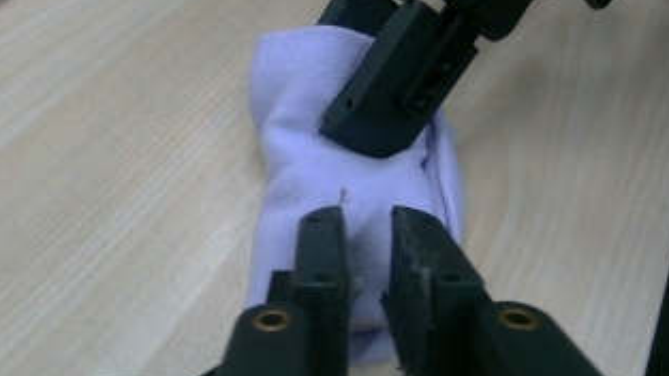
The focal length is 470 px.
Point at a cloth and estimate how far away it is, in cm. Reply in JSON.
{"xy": [321, 176], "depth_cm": 10.6}
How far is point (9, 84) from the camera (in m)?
0.152
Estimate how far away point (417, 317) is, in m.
0.076
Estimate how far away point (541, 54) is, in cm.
18.1
